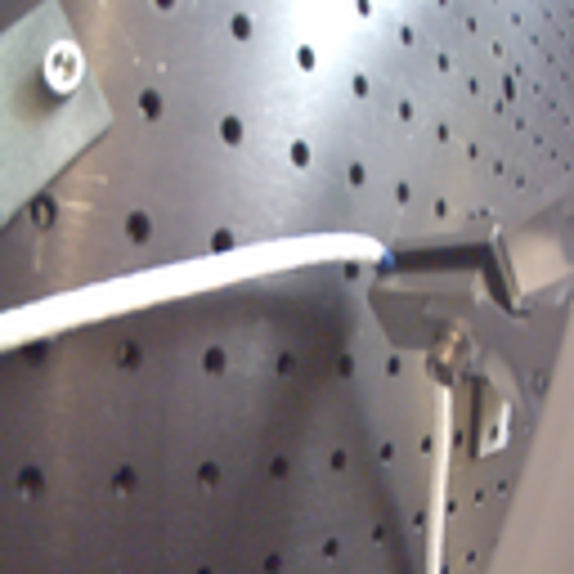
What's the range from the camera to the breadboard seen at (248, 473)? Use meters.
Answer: 0.137 m
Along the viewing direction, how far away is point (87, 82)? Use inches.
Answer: 4.1 in
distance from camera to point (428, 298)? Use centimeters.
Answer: 11.6 cm
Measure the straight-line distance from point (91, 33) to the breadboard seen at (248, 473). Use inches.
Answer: 4.1 in
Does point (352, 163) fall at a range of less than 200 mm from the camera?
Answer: yes
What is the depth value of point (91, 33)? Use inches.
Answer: 4.2 in
